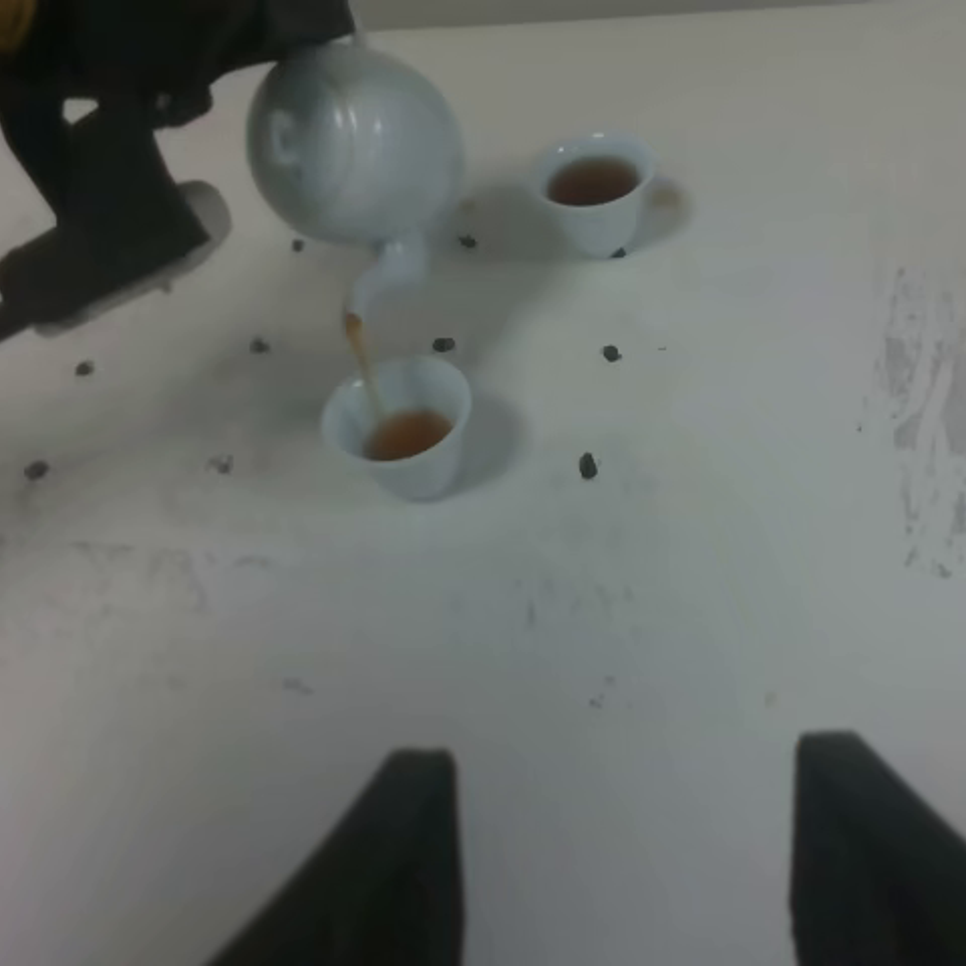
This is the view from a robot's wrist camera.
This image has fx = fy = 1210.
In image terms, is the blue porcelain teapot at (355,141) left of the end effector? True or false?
True.
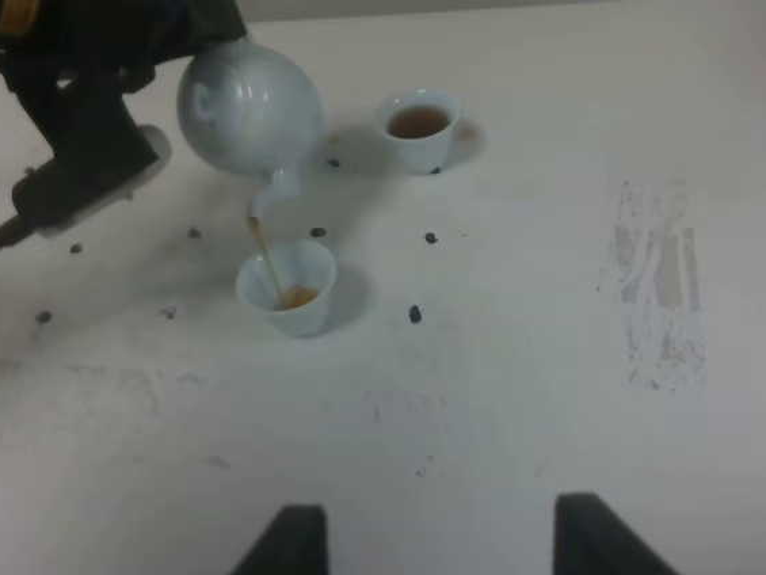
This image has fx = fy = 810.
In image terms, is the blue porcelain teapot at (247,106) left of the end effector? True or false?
True.
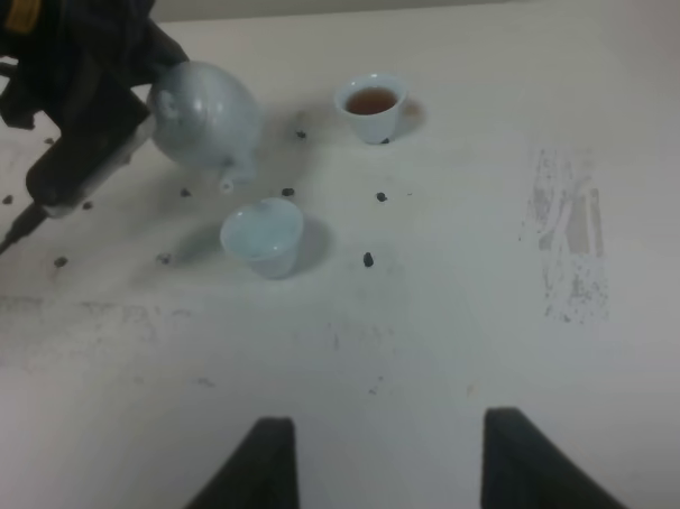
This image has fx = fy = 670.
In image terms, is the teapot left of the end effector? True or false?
True.
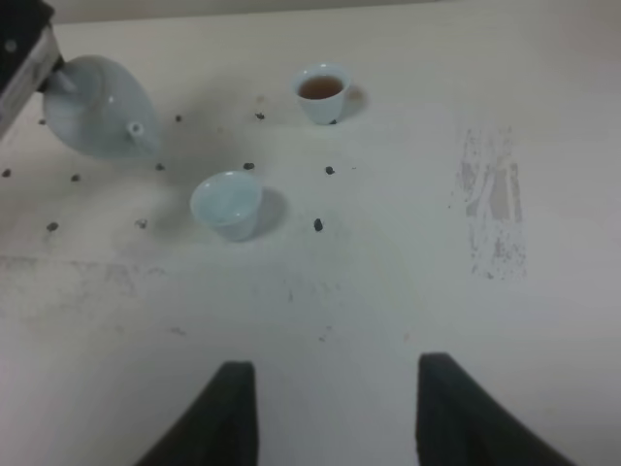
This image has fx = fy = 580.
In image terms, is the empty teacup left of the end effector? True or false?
True.
